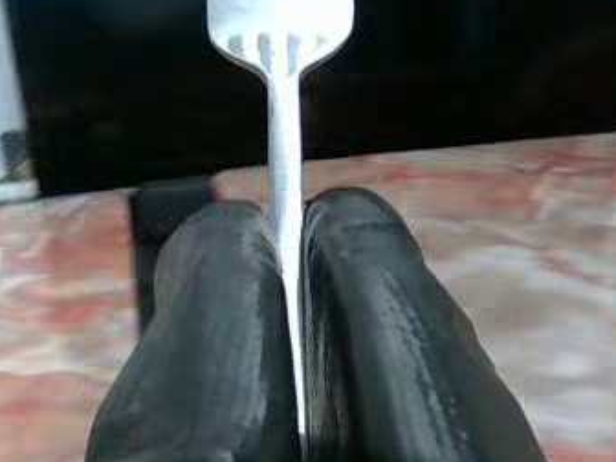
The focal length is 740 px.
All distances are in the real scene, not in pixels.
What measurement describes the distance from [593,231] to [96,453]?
0.550 m

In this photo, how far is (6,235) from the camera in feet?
2.222

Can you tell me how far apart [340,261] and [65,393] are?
348 mm

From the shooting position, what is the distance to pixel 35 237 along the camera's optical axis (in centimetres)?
66.6

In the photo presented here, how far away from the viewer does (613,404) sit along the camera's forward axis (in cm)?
34.3

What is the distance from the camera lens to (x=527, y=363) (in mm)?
381

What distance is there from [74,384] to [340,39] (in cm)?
33.3

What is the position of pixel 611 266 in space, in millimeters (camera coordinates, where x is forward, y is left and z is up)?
(500, -200, -24)

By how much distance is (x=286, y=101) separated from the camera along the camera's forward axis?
116 mm

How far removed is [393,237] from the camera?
0.087m

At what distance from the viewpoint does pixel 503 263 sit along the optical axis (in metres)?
0.514

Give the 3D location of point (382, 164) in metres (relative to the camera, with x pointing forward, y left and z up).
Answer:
(0.809, -0.077, 0.072)

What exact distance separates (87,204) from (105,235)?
122 millimetres

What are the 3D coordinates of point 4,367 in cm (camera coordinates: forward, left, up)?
(42.3, 18.3, -8.1)

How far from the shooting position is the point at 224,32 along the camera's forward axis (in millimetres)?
119

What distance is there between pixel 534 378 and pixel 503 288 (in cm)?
11.3

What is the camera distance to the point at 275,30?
119 millimetres
